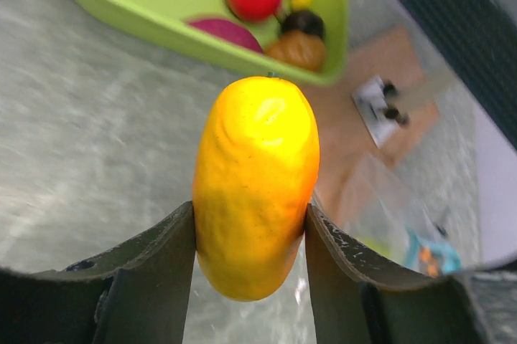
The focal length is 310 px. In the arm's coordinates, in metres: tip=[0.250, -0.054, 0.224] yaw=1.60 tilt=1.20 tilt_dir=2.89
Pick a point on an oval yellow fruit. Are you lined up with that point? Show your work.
Oval yellow fruit: at (257, 161)
Where the gripper would land, going straight down: (253, 210)
Gap right in the picture ≈ -0.021 m
Gap up in the picture ≈ 0.013 m
Picture right, in the arm's axes = (cos(yaw), sin(yaw)) = (cos(1.60), sin(1.60)) = (-0.029, 1.000)
Picture up, in the arm's axes = (-sin(yaw), cos(yaw)) = (-1.000, -0.029)
Move = gap right × picture right + gap up × picture up = -0.021 × (-0.029, 1.000) + 0.013 × (-1.000, -0.029) = (-0.012, -0.021) m
Target = tip + move = (0.250, -0.054) + (-0.012, -0.021) = (0.238, -0.075) m
Length of the move = √((-0.012)² + (-0.021)²) = 0.024 m
Lined up (within 0.02 m)? 0.024 ≥ 0.02, so no
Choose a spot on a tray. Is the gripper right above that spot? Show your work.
Tray: at (151, 19)
Where the gripper would land, going straight down: (253, 210)
Gap right in the picture ≈ -0.029 m
Gap up in the picture ≈ 0.181 m
Picture right, in the arm's axes = (cos(yaw), sin(yaw)) = (cos(1.60), sin(1.60)) = (-0.029, 1.000)
Picture up, in the arm's axes = (-sin(yaw), cos(yaw)) = (-1.000, -0.029)
Move = gap right × picture right + gap up × picture up = -0.029 × (-0.029, 1.000) + 0.181 × (-1.000, -0.029) = (-0.180, -0.034) m
Target = tip + move = (0.250, -0.054) + (-0.180, -0.034) = (0.070, -0.088) m
Length of the move = √((-0.180)² + (-0.034)²) = 0.183 m
Lined up (within 0.02 m)? 0.183 ≥ 0.02, so no
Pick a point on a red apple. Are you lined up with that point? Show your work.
Red apple: at (250, 13)
Where the gripper would land, going straight down: (253, 210)
Gap right in the picture ≈ 0.096 m
Gap up in the picture ≈ 0.271 m
Picture right, in the arm's axes = (cos(yaw), sin(yaw)) = (cos(1.60), sin(1.60)) = (-0.029, 1.000)
Picture up, in the arm's axes = (-sin(yaw), cos(yaw)) = (-1.000, -0.029)
Move = gap right × picture right + gap up × picture up = 0.096 × (-0.029, 1.000) + 0.271 × (-1.000, -0.029) = (-0.274, 0.088) m
Target = tip + move = (0.250, -0.054) + (-0.274, 0.088) = (-0.024, 0.034) m
Length of the move = √((-0.274)² + 0.088²) = 0.288 m
Lined up (within 0.02 m)? 0.288 ≥ 0.02, so no
